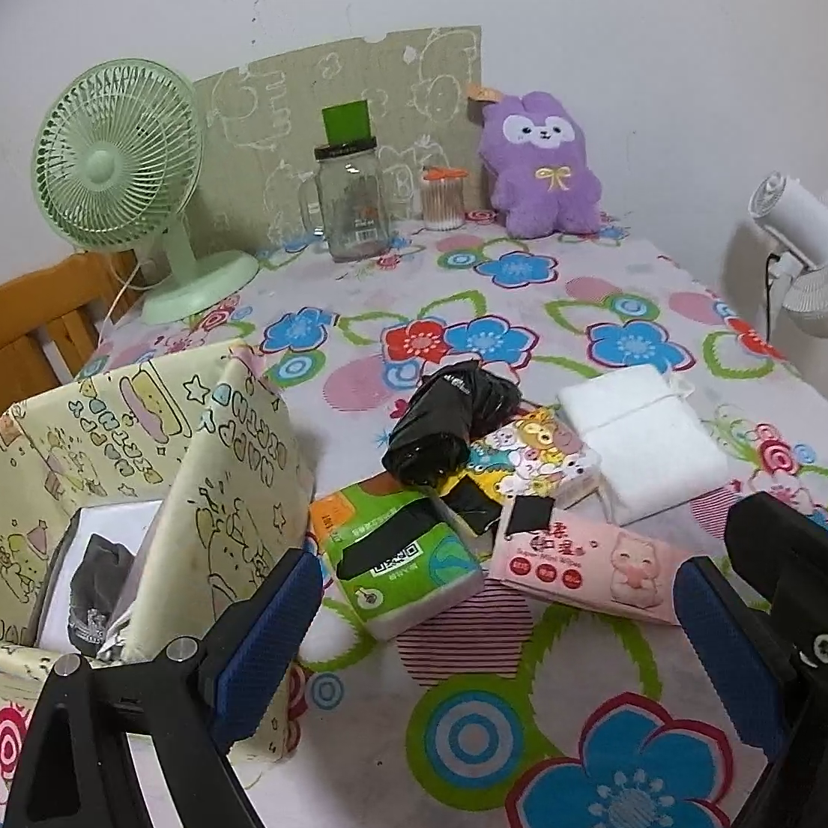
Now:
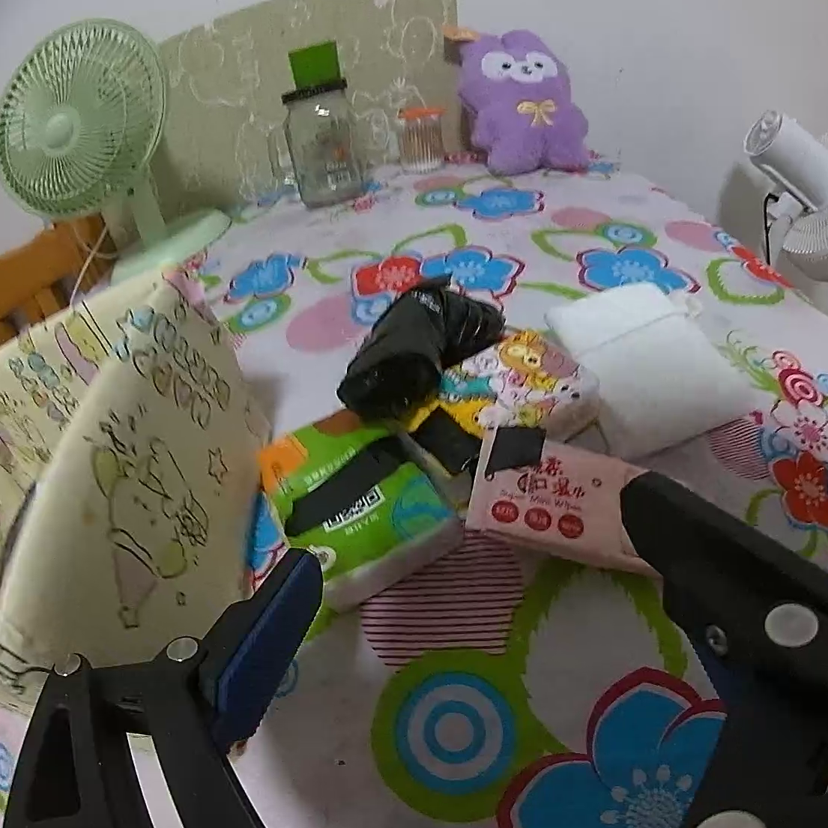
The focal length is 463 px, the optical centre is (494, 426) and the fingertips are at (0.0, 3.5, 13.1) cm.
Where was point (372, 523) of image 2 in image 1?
[412, 571]
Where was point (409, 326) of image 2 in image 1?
[444, 407]
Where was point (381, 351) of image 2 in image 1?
[421, 429]
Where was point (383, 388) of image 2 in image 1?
[422, 460]
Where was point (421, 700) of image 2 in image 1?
[447, 714]
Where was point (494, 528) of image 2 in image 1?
[512, 579]
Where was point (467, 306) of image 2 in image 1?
[491, 385]
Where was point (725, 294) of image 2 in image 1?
[718, 368]
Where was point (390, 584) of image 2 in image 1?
[423, 620]
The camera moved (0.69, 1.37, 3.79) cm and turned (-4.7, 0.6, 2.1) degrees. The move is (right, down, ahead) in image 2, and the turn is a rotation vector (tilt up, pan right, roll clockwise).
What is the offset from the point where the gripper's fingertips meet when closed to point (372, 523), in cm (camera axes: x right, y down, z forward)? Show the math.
Same point in image 1: (412, 571)
Lens distortion: small
With the camera's turn undone = (412, 571) rotated by (4.7, -0.6, -2.1) degrees = (413, 533)
Parallax in x = 413 − 372 = 41 px
Pixels from centre = 413 − 494 = -81 px
Depth = (focal length × move right − pixels from centre × move ahead) ÷ parallax = (463 × 0.69 − (-81) × 3.79) ÷ 41 = (319.47 − (-306.99)) ÷ 41 = 626.46 ÷ 41 = 15.3 cm
Right of the camera ≈ -4.2 cm
Down from the camera ≈ 3.3 cm
From the fingertips = (right, down, depth) − fingertips = (-4.2, 3.3, 15.3) − (0.0, 3.5, 13.1) = (-4.2, -0.2, 2.2) cm
Would closing now pinch that exact spot? no
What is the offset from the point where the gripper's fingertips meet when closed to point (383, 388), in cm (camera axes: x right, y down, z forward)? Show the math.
Same point in image 1: (422, 460)
Lens distortion: small
With the camera's turn undone = (422, 460) rotated by (4.7, -0.6, -2.1) degrees = (418, 425)
Parallax in y = 425 − 388 = 37 px
Pixels from centre = 425 − 426 = -1 px
Depth = (focal length × move down − pixels from centre × move ahead) ÷ parallax = (463 × 1.37 − (-1) × 3.79) ÷ 37 = (634.31 − (-3.79)) ÷ 37 = 638.1 ÷ 37 = 17.2 cm
Right of the camera = (x − centre x) × depth ÷ focal length = (383 − 494) × 17.2 ÷ 463 = -4.1 cm
Down from the camera = (y − centre y) × depth ÷ focal length = (388 − 426) × 17.2 ÷ 463 = -1.4 cm
From the fingertips = (right, down, depth) − fingertips = (-4.1, -1.4, 17.2) − (0.0, 3.5, 13.1) = (-4.1, -4.9, 4.1) cm
Would closing now pinch that exact spot? no
